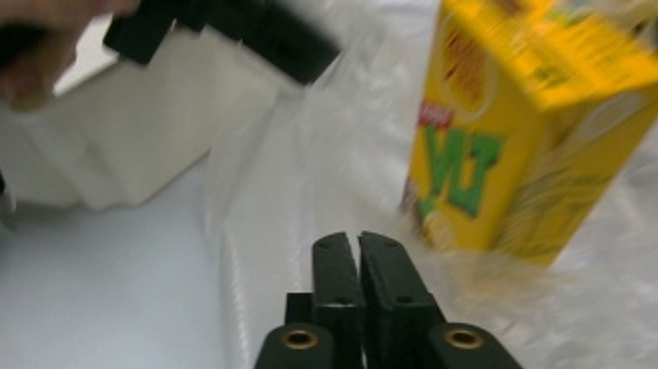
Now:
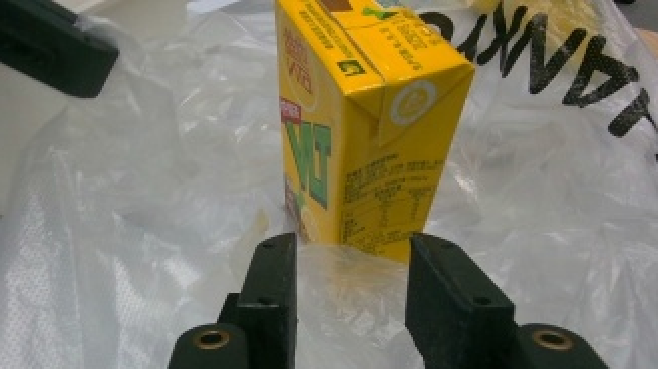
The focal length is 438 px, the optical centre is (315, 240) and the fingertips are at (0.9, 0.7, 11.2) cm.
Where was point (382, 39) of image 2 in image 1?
[577, 45]
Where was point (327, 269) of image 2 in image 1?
[464, 278]
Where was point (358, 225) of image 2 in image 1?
[507, 237]
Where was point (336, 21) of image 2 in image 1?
[520, 23]
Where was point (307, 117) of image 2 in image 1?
[464, 123]
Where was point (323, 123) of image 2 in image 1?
[493, 131]
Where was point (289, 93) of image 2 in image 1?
[441, 97]
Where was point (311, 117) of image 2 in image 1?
[472, 124]
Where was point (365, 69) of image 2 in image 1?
[565, 77]
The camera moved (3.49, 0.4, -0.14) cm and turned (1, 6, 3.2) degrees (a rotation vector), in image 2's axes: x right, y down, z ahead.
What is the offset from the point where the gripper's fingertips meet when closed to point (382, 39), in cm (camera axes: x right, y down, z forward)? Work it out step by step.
In image 1: (577, 45)
Lens distortion: small
Corrected for the turn = (577, 45) rotated by (-1, -6, -3.2) degrees = (506, 52)
Disparity in x = 506 - 382 = 124 px
Pixels from centre = 506 - 315 = 191 px
Depth = (focal length · move right - pixels from centre · move ahead) / disparity = (438 · 3.49 - 191 · (-0.14)) / 124 = (1528.62 - (-26.74)) / 124 = 1555.36 / 124 = 12.5 cm
Right of the camera = (x - centre x) · depth / focal length = (382 - 315) · 12.5 / 438 = 1.9 cm
Down from the camera = (y - centre y) · depth / focal length = (39 - 240) · 12.5 / 438 = -5.7 cm
From the fingertips = (right, down, depth) - fingertips = (1.9, -5.7, 12.5) - (0.9, 0.7, 11.2) = (1.0, -6.4, 1.3) cm
Between the fingers? no
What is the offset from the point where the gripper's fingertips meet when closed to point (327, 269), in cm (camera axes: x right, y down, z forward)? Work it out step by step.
In image 1: (464, 278)
Lens distortion: small
Corrected for the turn = (464, 278) rotated by (-1, -6, -3.2) degrees = (417, 278)
Disparity in x = 417 - 327 = 90 px
Pixels from centre = 417 - 315 = 102 px
Depth = (focal length · move right - pixels from centre · move ahead) / disparity = (438 · 3.49 - 102 · (-0.14)) / 90 = (1528.62 - (-14.28)) / 90 = 1542.9 / 90 = 17.1 cm
Right of the camera = (x - centre x) · depth / focal length = (327 - 315) · 17.1 / 438 = 0.5 cm
Down from the camera = (y - centre y) · depth / focal length = (269 - 240) · 17.1 / 438 = 1.1 cm
From the fingertips = (right, down, depth) - fingertips = (0.5, 1.1, 17.1) - (0.9, 0.7, 11.2) = (-0.4, 0.4, 5.9) cm
Between the fingers? no
